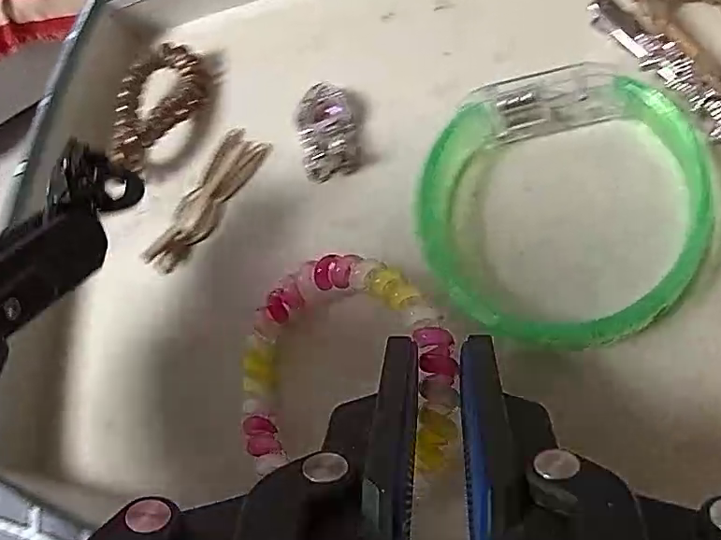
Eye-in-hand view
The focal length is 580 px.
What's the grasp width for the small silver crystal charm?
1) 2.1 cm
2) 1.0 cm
1) 2.1 cm

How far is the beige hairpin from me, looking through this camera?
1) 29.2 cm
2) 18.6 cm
2) 18.6 cm

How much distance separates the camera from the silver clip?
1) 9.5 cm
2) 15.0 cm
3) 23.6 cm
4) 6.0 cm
2) 15.0 cm

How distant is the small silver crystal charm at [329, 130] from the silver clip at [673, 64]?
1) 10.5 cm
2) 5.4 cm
1) 10.5 cm

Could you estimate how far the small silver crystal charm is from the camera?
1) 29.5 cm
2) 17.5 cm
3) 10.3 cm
2) 17.5 cm

